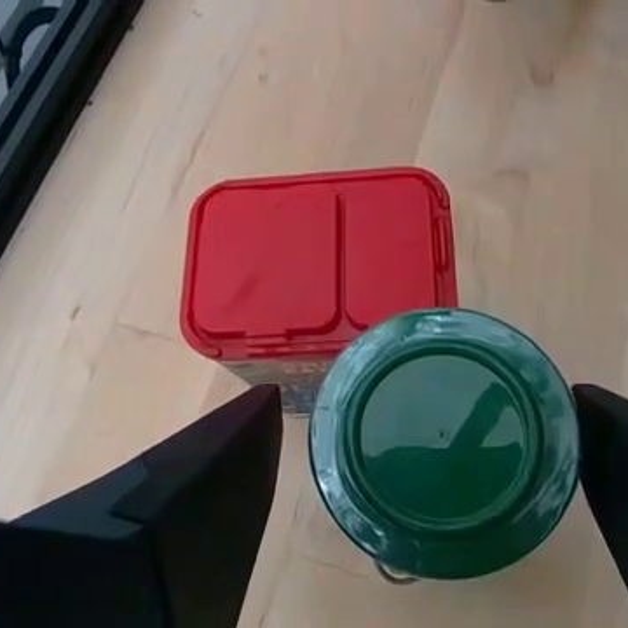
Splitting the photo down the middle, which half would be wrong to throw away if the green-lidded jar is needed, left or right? right
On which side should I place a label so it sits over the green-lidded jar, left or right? right
